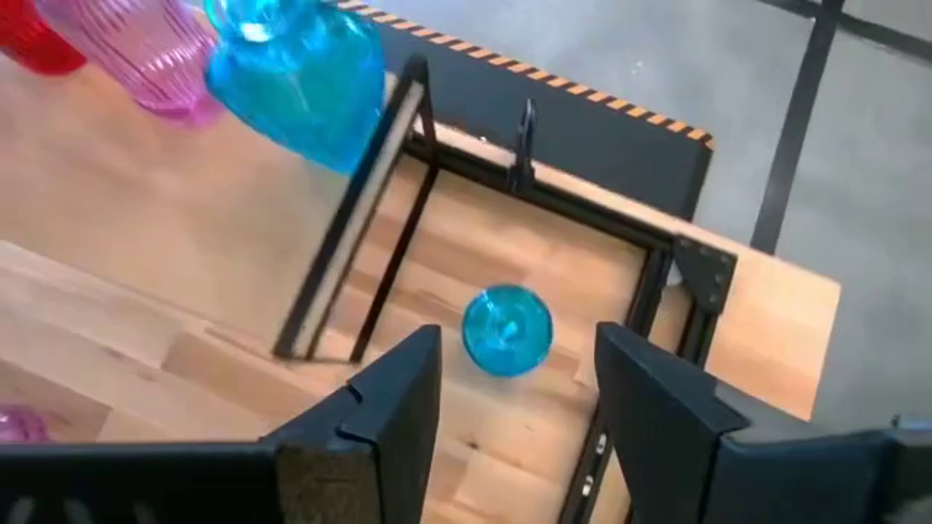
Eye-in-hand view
To place the red vase at pixel (34, 45) at the small blue vase at pixel (506, 319), the robot would have to move it horizontally to the right in the image.
With respect to the small blue vase at pixel (506, 319), the pink vase at pixel (140, 37) is positioned to the left in the frame.
The vertical direction in the picture that takes the small blue vase at pixel (506, 319) to the pink vase at pixel (140, 37) is up.
Toward the small blue vase at pixel (506, 319), the red vase at pixel (34, 45) must move in the image in this vertical direction: down.
